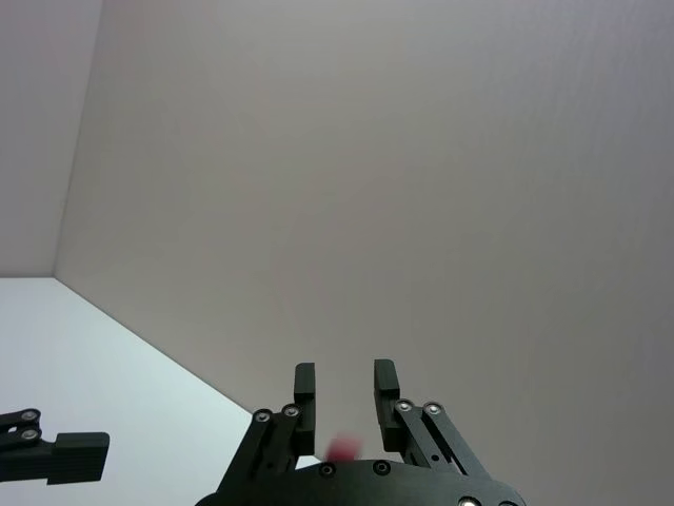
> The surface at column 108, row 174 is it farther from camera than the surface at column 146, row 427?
yes
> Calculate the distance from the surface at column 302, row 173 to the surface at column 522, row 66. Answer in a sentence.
The distance of the surface at column 302, row 173 from the surface at column 522, row 66 is about 0.234 m.
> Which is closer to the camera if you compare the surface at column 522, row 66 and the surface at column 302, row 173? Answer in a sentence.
Checking the surface at column 522, row 66 against the surface at column 302, row 173, the one with less depth is the surface at column 522, row 66.
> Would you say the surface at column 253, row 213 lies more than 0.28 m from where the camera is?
yes
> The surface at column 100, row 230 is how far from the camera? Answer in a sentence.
Measured from the camera, the surface at column 100, row 230 is 0.668 m away.
